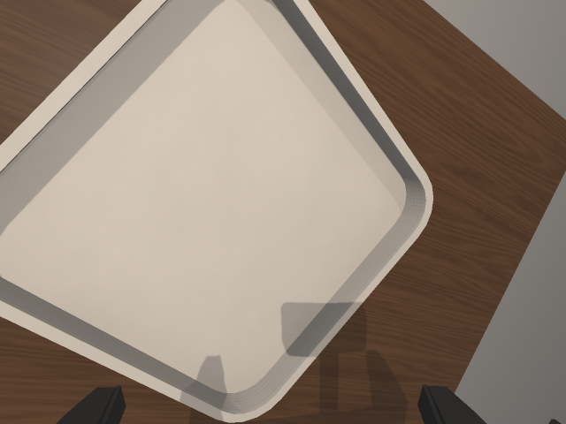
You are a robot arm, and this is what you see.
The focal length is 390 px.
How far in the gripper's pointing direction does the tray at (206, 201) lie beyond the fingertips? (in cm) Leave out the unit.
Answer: 12.6
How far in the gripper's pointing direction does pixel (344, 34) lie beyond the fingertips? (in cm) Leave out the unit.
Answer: 18.3
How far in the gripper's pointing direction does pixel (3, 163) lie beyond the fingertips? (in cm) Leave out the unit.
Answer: 7.5
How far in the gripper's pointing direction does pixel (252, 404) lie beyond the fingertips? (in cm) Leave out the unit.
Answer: 9.4
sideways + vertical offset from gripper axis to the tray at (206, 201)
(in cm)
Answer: 4.2 left; 1.5 up
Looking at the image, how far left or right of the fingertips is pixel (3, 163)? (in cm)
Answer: 12.1 left
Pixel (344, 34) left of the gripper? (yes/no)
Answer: no
